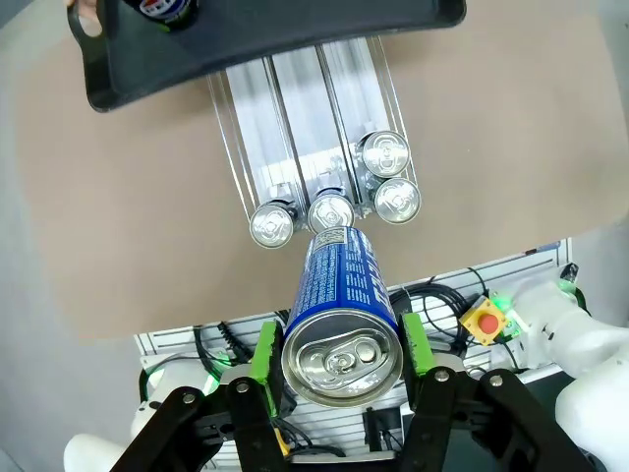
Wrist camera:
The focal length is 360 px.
Tell me how wide the can is.
Answer: Approximately 4.2 centimetres.
